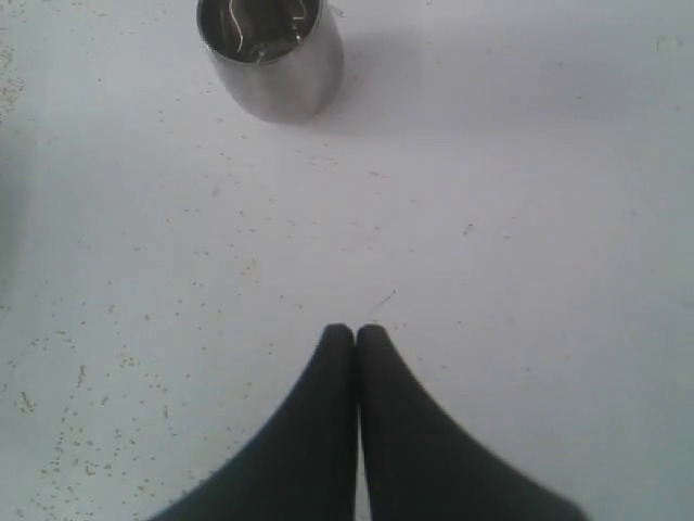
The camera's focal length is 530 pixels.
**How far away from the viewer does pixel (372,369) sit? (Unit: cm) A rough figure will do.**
10 cm.

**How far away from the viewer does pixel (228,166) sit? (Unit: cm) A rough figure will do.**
33 cm.

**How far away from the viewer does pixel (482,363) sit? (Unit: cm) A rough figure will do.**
28 cm.

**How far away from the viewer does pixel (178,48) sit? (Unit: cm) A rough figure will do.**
36 cm.

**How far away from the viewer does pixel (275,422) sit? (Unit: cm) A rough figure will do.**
8 cm.

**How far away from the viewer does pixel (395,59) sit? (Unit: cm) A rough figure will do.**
34 cm.

